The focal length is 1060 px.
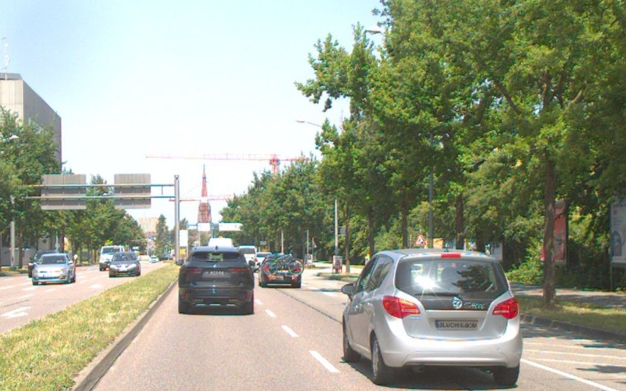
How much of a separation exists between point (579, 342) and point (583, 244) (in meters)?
33.3

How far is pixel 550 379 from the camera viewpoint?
13.4 meters

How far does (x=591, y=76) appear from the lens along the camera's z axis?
25255 millimetres

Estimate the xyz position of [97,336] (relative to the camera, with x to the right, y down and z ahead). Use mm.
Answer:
(-3268, 2038, 15769)

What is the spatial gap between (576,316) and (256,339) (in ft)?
28.9

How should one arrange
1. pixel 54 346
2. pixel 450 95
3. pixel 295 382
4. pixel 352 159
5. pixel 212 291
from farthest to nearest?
pixel 352 159 > pixel 450 95 > pixel 212 291 > pixel 54 346 > pixel 295 382

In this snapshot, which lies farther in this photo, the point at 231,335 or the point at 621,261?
the point at 621,261

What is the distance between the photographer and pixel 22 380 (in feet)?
34.0

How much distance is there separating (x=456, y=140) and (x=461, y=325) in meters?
24.9

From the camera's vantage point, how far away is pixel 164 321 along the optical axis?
23616 millimetres

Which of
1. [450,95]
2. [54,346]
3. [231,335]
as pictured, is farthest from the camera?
[450,95]

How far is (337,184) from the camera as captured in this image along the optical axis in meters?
67.6

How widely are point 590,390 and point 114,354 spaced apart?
6.28 metres

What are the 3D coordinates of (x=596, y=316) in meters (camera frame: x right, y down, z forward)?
(6.31, 2.58, 24.03)

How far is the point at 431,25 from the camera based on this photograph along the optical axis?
28.3m

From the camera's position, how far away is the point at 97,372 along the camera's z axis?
12.0 meters

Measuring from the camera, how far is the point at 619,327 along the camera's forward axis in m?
20.8

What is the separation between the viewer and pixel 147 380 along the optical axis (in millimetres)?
12472

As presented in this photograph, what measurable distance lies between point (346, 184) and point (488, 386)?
47.2 meters

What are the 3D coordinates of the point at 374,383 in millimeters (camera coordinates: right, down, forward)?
(730, 2130, 12542)

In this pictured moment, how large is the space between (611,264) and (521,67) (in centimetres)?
1984

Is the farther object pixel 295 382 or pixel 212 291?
pixel 212 291

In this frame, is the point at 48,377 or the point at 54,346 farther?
the point at 54,346
